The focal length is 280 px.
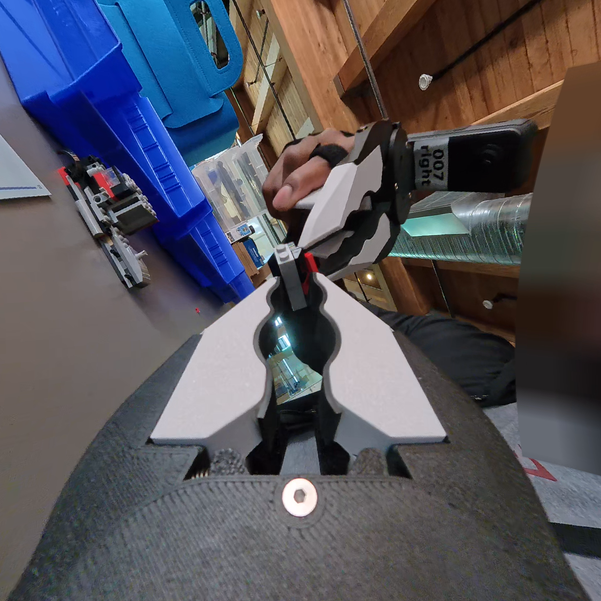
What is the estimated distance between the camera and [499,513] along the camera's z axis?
0.166 ft

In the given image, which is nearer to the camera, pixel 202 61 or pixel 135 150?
pixel 135 150

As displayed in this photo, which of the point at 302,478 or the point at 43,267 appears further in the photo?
the point at 43,267

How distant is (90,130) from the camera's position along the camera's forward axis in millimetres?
277

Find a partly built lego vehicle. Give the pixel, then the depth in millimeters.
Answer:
(112, 211), 246 millimeters

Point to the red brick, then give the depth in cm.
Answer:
(309,262), 14.2 cm

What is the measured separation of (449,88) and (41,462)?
141.25 inches

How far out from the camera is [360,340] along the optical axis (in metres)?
0.091

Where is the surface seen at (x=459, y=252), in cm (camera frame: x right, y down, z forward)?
(127.0, -38.0, 225.7)

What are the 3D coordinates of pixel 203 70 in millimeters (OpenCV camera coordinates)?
(-200, -477, 596)

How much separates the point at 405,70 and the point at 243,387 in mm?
3945

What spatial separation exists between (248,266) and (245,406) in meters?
1.831

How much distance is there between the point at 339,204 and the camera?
161 mm

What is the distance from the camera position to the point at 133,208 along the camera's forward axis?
24.8cm

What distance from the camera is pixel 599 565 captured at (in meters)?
0.165

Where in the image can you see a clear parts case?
(232, 186)

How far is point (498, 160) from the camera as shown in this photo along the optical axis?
19.8 cm

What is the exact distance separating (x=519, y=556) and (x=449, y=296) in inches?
180.74

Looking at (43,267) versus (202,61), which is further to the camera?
(202,61)

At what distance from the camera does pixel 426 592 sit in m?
0.039
